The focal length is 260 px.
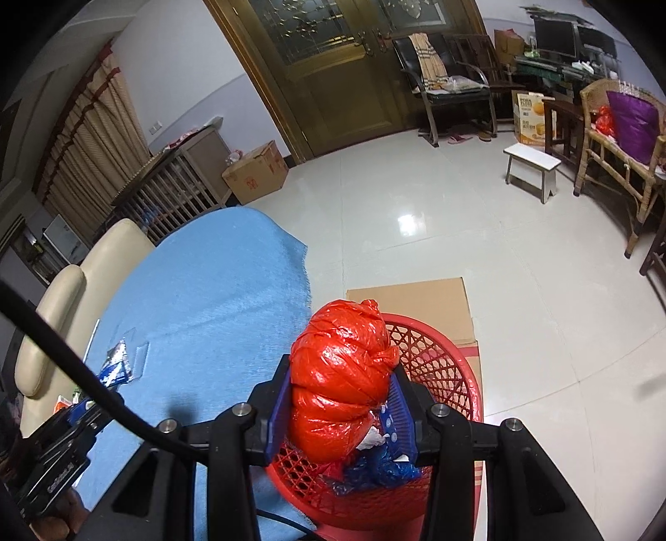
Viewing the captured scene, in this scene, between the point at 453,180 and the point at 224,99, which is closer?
the point at 453,180

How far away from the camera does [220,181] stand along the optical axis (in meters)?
1.953

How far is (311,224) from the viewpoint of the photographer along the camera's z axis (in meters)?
1.540

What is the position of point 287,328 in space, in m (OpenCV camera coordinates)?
(-0.056, 0.040, 0.284)

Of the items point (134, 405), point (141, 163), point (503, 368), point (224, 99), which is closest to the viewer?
point (134, 405)

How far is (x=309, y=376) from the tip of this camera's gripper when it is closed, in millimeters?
35

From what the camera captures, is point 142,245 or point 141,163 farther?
point 141,163

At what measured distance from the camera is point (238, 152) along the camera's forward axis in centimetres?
208.1

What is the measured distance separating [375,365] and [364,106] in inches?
100.06

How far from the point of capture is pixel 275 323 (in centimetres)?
28.8

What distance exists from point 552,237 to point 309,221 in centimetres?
138.5

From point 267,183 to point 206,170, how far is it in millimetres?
562

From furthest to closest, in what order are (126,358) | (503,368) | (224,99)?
(224,99)
(503,368)
(126,358)

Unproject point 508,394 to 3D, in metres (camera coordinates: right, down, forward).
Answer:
(0.522, 0.309, 0.607)

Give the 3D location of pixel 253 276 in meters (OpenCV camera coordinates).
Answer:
(-0.121, -0.024, 0.360)

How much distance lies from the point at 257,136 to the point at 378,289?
2.374m

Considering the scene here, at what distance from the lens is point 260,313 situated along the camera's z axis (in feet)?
1.005

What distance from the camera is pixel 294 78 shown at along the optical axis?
1.666m

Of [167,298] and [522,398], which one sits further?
[522,398]

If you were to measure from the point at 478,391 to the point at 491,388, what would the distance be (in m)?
0.592

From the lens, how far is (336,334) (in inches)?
4.11

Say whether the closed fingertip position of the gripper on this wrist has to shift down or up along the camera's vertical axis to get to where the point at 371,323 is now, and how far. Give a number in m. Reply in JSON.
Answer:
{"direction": "up", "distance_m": 0.023}

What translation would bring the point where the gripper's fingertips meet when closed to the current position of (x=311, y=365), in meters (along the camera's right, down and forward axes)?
(-0.011, -0.008, -0.031)

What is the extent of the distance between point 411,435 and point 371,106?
2.582 meters

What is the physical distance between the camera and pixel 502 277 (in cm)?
84.9

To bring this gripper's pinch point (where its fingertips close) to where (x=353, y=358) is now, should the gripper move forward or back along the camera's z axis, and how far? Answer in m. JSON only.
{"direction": "back", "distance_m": 0.031}

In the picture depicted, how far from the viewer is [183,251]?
1.841 ft
